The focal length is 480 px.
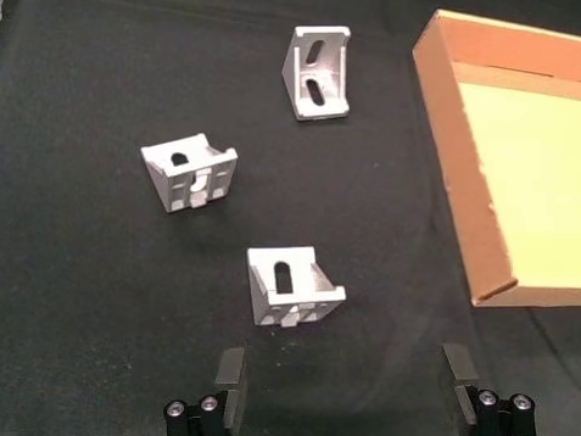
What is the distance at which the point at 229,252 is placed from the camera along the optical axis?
0.834 ft

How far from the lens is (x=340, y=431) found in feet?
0.757

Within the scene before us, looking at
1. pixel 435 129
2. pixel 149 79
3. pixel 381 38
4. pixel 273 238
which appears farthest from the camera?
pixel 381 38

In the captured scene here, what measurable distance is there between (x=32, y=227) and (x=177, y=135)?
0.089m

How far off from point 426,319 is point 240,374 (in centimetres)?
14.9

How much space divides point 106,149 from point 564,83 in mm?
362

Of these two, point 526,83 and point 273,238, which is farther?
point 526,83

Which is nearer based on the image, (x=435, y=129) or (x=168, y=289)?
(x=168, y=289)

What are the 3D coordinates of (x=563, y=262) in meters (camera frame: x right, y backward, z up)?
(0.179, -0.308, -0.029)

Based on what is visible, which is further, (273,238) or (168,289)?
(273,238)

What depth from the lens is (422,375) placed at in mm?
252

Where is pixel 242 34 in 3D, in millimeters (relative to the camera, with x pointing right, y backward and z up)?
(-32, -321, 124)

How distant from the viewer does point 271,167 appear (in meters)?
0.282

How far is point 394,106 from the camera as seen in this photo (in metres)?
0.328

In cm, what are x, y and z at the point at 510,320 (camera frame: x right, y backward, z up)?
(13.1, -28.1, -6.1)

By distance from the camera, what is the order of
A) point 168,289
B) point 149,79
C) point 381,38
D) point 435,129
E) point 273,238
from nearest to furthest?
1. point 168,289
2. point 273,238
3. point 149,79
4. point 435,129
5. point 381,38

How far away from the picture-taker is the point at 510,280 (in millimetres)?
247

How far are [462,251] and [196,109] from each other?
0.598ft

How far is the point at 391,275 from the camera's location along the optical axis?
272 mm

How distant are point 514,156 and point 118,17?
285 millimetres

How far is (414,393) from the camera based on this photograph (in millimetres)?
247

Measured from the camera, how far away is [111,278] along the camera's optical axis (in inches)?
9.22

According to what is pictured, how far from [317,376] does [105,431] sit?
0.320 ft
